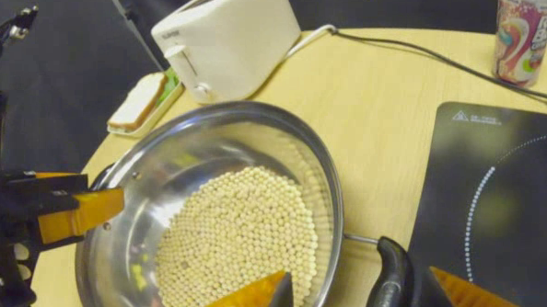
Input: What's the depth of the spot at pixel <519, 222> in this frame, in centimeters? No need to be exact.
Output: 14cm.
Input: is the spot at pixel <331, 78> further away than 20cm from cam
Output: Yes.
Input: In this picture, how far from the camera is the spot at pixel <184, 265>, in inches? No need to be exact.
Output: 10in.
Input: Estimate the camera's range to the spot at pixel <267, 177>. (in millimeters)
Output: 269mm.
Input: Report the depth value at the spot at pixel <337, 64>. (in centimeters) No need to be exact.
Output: 43cm.
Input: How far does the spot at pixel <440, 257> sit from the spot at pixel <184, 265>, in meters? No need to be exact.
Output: 0.22m.
